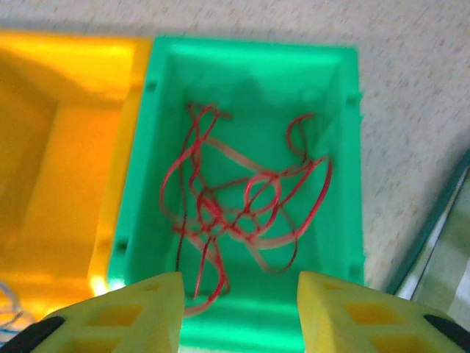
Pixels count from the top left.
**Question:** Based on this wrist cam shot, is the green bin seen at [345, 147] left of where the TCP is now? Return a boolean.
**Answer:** False

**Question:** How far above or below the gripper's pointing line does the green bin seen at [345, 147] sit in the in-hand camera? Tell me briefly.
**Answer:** Target offset 0.8 inches up.

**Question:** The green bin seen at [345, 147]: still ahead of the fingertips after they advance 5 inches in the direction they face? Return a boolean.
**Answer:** False

